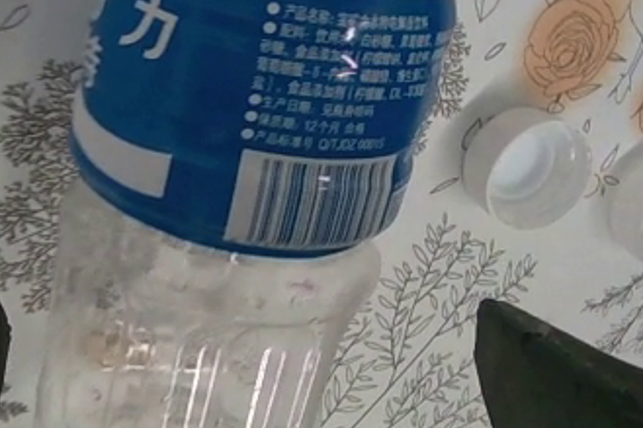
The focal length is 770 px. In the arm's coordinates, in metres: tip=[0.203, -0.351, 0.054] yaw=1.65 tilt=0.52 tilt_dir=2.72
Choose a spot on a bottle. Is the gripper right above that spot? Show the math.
Bottle: at (274, 14)
Spot straight below the gripper: (190, 218)
Offset right in the image ≈ 0.003 m
Offset up in the image ≈ 0.060 m
Image right, in the arm's axes = (cos(yaw), sin(yaw)) = (cos(1.65), sin(1.65)) = (-0.079, 0.997)
Image up, in the arm's axes = (-sin(yaw), cos(yaw)) = (-0.997, -0.079)
Move = offset right * image right + offset up * image up = 0.003 * (-0.079, 0.997) + 0.060 * (-0.997, -0.079) = (-0.060, -0.002) m
New position = tip + move = (0.203, -0.351) + (-0.060, -0.002) = (0.143, -0.353) m
Length of the move = sqrt((-0.060)^2 + (-0.002)^2) = 0.060 m
Lined up (within 0.02 m)? 0.060 >= 0.02, so no
